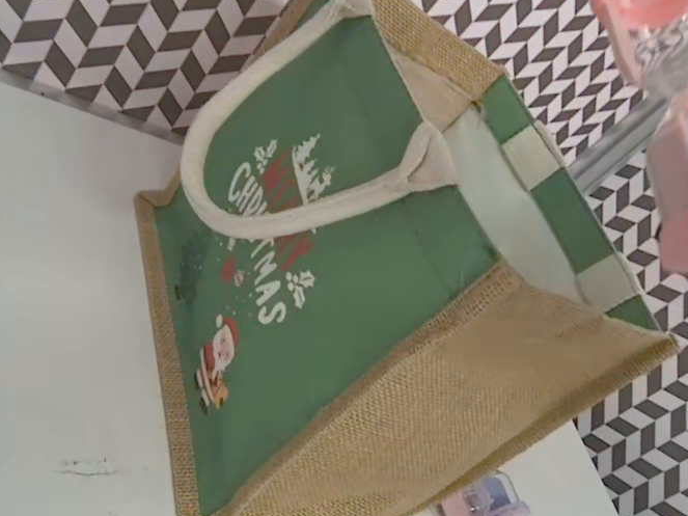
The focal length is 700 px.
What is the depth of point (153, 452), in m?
0.410
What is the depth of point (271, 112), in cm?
40.9
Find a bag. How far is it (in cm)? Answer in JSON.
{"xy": [396, 305], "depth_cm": 30.6}
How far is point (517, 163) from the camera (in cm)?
50.0
